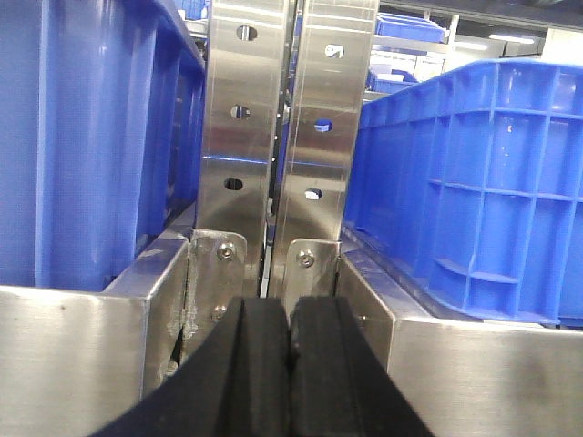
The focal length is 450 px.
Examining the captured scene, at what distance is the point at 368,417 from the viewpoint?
0.229ft

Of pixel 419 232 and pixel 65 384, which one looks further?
pixel 419 232

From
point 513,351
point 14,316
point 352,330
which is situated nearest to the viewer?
point 352,330

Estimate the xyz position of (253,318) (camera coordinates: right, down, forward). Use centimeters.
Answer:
(-0.7, 2.7, 10.0)

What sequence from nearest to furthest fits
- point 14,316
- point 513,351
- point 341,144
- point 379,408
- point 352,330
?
point 379,408
point 352,330
point 14,316
point 513,351
point 341,144

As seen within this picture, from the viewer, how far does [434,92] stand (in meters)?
0.32

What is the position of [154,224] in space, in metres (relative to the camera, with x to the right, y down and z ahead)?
(-0.097, 0.020, 0.338)

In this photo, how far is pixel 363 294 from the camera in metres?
0.29

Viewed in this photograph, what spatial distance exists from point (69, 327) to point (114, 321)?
18 millimetres

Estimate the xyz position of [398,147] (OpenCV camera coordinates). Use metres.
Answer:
(0.102, -0.045, 0.400)

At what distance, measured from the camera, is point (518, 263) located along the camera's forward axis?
10.77 inches

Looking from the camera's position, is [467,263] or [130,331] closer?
[130,331]

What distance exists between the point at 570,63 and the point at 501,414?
7.67 inches

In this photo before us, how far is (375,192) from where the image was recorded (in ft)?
1.62

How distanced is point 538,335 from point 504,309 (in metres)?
0.03

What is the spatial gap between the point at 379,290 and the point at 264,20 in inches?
7.22

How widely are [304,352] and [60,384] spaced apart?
15.8 cm

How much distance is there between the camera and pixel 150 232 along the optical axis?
1.072 ft

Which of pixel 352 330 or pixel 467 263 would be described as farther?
pixel 467 263

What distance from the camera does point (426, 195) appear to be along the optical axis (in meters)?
0.34

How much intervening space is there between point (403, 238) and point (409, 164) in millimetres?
60

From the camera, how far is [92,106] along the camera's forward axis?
8.77 inches

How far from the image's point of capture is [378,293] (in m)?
0.27
